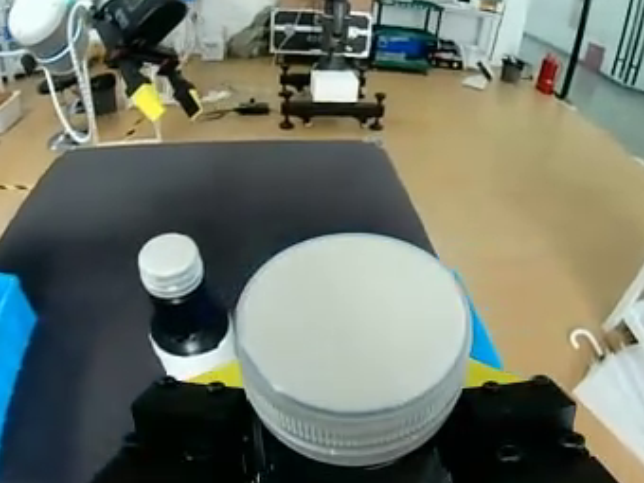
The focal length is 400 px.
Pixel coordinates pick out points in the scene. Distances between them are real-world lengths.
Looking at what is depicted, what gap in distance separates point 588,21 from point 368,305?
14.962ft

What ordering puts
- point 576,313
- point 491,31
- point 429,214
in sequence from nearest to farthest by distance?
point 576,313 < point 429,214 < point 491,31

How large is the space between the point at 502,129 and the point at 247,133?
1914mm

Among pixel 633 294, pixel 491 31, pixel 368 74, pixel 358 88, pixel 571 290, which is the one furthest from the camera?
pixel 491 31

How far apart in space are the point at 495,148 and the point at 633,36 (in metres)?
2.019

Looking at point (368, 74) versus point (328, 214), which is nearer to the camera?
point (328, 214)

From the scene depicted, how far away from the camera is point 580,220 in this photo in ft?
6.387

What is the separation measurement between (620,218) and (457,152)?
3.820 feet

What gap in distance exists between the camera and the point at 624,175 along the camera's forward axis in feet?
7.897

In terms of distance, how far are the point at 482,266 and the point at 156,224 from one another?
4.811 feet

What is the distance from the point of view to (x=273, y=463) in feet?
0.285

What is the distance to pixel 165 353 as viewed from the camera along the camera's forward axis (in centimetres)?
25.8

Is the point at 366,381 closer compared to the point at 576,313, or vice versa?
the point at 366,381

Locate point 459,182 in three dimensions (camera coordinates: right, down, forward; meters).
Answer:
(0.780, -0.332, 2.180)

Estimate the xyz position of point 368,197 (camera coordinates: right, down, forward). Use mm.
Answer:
(75, -71, 644)

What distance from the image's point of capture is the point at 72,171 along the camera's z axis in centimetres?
65.5

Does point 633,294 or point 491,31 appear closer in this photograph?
point 633,294

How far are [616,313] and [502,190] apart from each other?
1.081 metres

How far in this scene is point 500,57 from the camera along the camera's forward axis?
4225 millimetres

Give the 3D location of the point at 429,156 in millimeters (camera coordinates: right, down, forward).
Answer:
(662, -530, 2398)

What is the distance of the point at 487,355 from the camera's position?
33.8 cm

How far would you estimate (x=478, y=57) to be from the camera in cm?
403.5

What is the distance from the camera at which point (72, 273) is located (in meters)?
0.470
